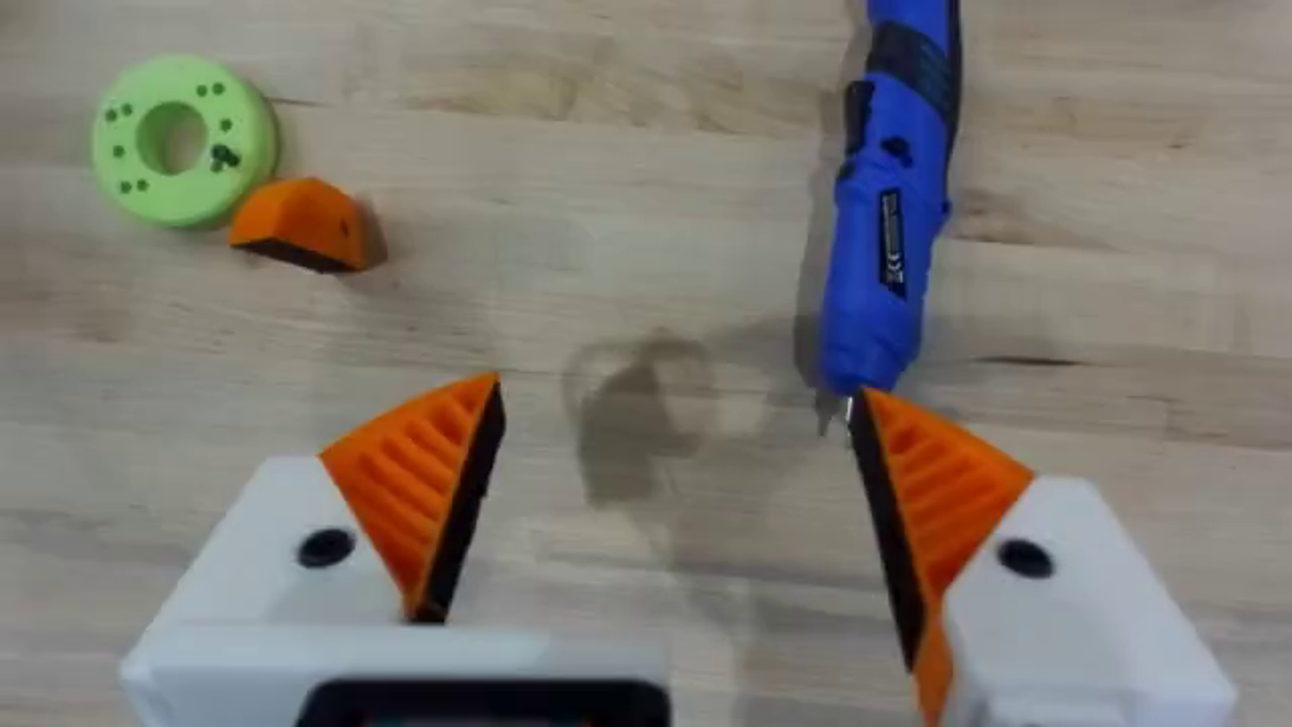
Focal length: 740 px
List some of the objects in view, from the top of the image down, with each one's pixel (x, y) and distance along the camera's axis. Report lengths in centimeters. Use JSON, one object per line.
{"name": "blue electric screwdriver", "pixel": [903, 114], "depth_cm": 34.1}
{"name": "green plastic ring", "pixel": [134, 118], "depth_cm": 37.6}
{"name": "orange plastic wedge", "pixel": [313, 225], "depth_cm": 33.3}

